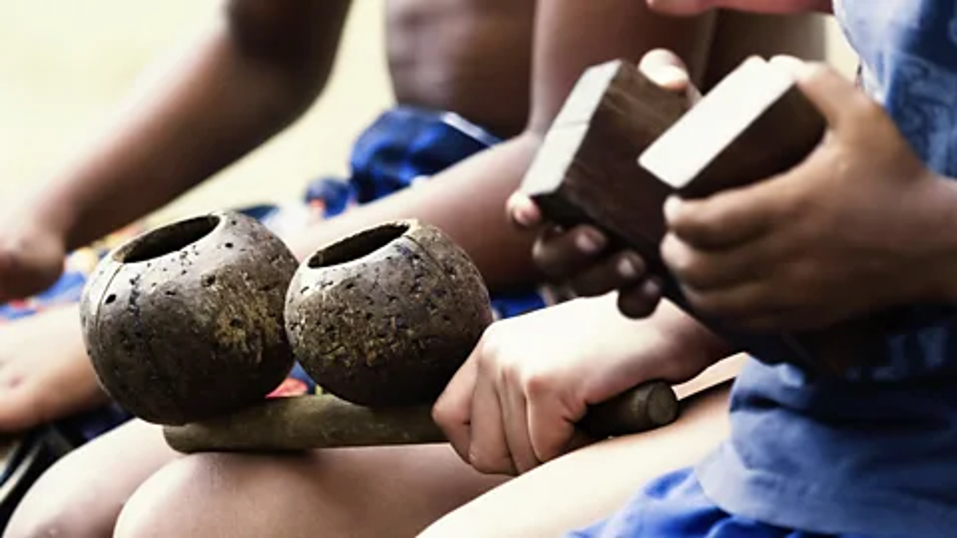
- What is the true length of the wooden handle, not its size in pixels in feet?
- 1.0 feet end to end.
